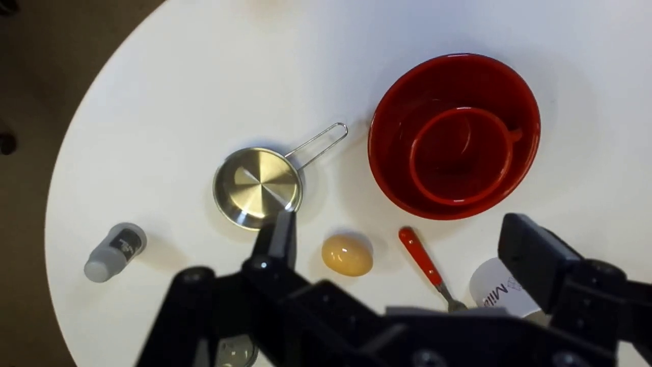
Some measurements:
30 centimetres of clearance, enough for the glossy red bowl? yes
